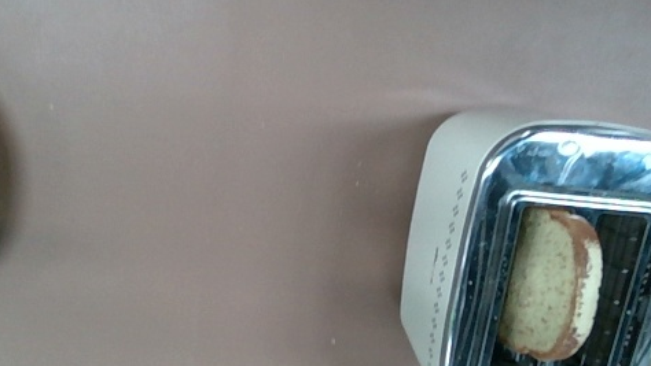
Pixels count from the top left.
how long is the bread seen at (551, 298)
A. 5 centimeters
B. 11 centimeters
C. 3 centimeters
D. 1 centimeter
B. 11 centimeters

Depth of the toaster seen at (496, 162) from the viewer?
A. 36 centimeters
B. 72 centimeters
A. 36 centimeters

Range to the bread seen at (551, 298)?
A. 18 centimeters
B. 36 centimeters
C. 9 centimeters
B. 36 centimeters

